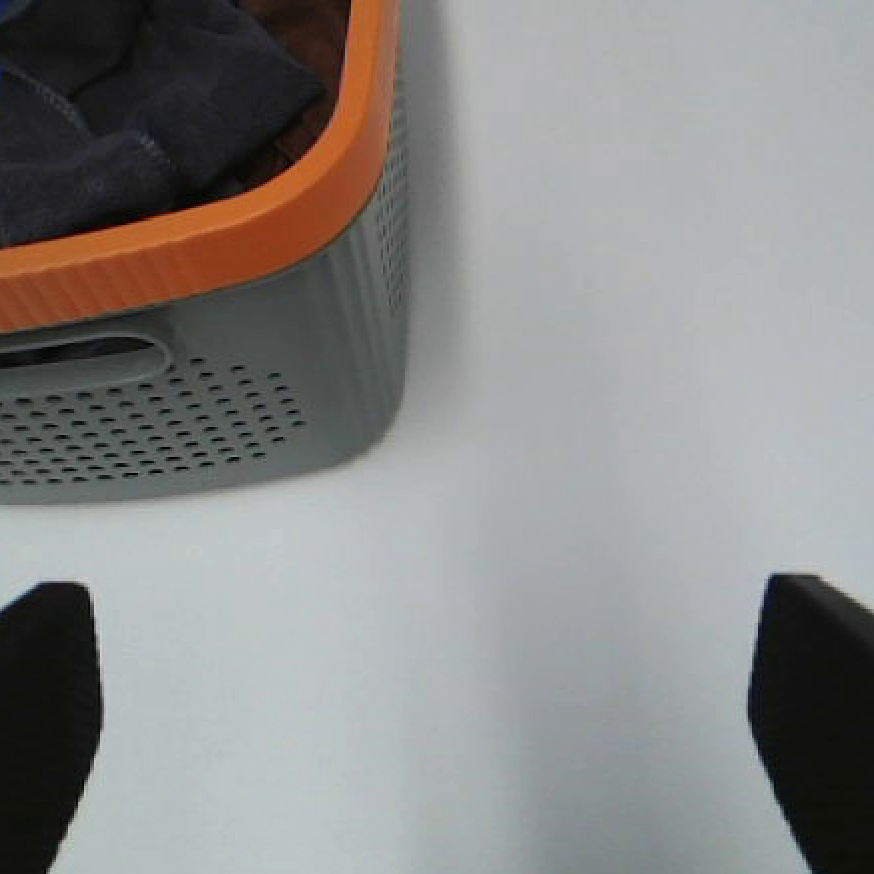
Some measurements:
Find the left/right offset of the grey perforated basket at x=263, y=377 relative to the tips of the gripper. Answer in centimetres.
Answer: left 5.1
Find the left/right offset of the brown cloth at x=299, y=3 relative to the tips of the gripper. Answer in centimetres.
Answer: left 4.9
remaining gripper advance to the brown cloth at x=299, y=3? Answer in centimetres. Number only.
Answer: 37.3
In the approach direction, what's the distance between the fingertips and the grey perforated basket at x=263, y=377? Answer in centimetres. Number only.
Answer: 21.7
